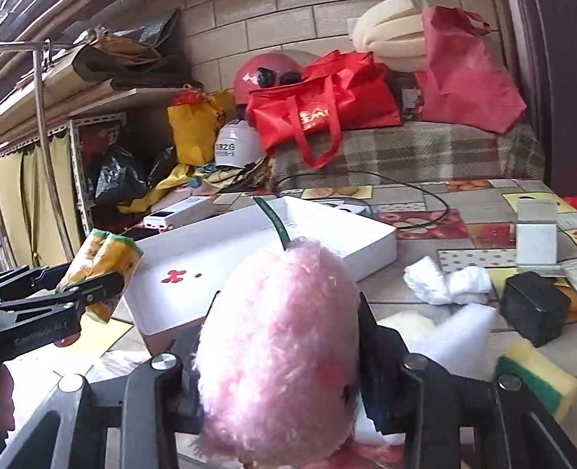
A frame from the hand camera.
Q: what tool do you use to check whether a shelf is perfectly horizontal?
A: a spirit level
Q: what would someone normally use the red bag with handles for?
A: carrying things around
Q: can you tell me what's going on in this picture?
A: a black gripper is in front of a fluffy pink object at a cluttered table, with a white tray, crumpled white tissue and a sponge on it, and red bags in the background.
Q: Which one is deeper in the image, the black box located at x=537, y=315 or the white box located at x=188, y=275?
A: The white box
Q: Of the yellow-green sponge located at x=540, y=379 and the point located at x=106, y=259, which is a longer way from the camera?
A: The point located at x=106, y=259
